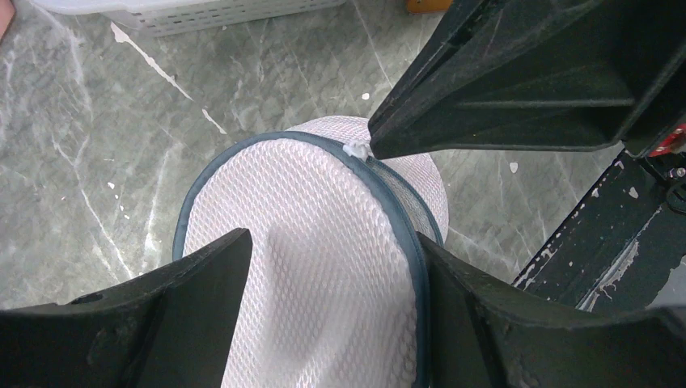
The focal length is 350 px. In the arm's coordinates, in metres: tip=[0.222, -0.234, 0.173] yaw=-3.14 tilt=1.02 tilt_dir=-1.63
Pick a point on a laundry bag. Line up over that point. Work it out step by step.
Laundry bag: pixel (332, 206)
Going straight down, the gripper lands at: (327, 237)
Error right in the image ~ 0.001 m
Error up in the image ~ 0.011 m
Image right, in the arm's axes = (cos(yaw), sin(yaw)) = (cos(-3.14), sin(-3.14)) = (-1.000, -0.002)
Image up, in the arm's axes = (-sin(yaw), cos(yaw)) = (0.002, -1.000)
Move = error right * image right + error up * image up = 0.001 * (-1.000, -0.002) + 0.011 * (0.002, -1.000) = (-0.001, -0.011) m
New position = tip + move = (0.222, -0.234) + (-0.001, -0.011) = (0.221, -0.245) m
Length of the move = sqrt((-0.001)**2 + (-0.011)**2) = 0.011 m
Lined up before moving (within 0.02 m)? 0.011 < 0.02, so yes
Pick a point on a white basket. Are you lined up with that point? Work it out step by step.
White basket: pixel (163, 18)
Going straight down, the gripper lands at: (327, 237)
Error right in the image ~ -0.124 m
Error up in the image ~ 0.168 m
Image right, in the arm's axes = (cos(yaw), sin(yaw)) = (cos(-3.14), sin(-3.14)) = (-1.000, -0.002)
Image up, in the arm's axes = (-sin(yaw), cos(yaw)) = (0.002, -1.000)
Move = error right * image right + error up * image up = -0.124 * (-1.000, -0.002) + 0.168 * (0.002, -1.000) = (0.124, -0.168) m
New position = tip + move = (0.222, -0.234) + (0.124, -0.168) = (0.346, -0.402) m
Length of the move = sqrt(0.124**2 + (-0.168)**2) = 0.209 m
Lined up (within 0.02 m)? 0.209 >= 0.02, so no
